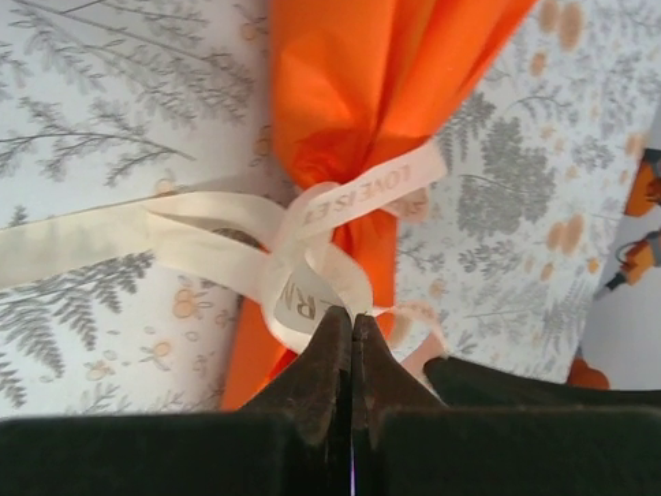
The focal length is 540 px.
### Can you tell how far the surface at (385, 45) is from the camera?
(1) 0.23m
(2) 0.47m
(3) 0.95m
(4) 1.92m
(1) 0.23m

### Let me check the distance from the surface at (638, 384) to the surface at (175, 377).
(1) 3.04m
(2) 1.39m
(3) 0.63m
(3) 0.63m

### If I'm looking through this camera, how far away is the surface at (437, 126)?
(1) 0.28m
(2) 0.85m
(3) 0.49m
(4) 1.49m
(1) 0.28m

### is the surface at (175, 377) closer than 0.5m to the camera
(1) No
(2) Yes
(2) Yes

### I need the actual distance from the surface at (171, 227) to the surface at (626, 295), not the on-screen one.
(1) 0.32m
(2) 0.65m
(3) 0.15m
(2) 0.65m

